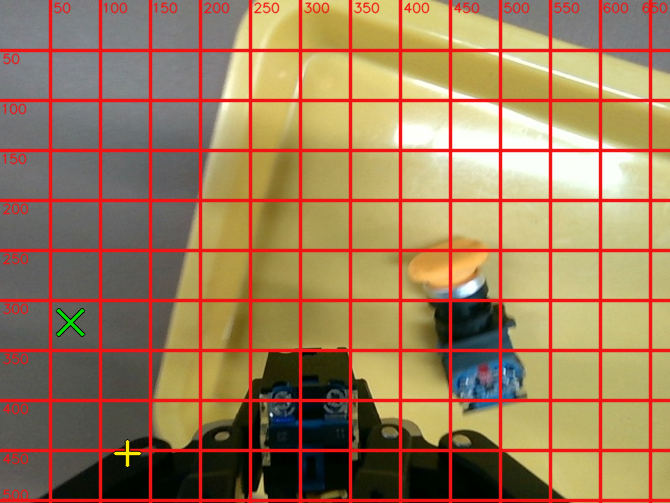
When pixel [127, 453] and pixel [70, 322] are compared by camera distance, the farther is pixel [70, 322].
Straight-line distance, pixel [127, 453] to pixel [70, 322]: 177 millimetres.
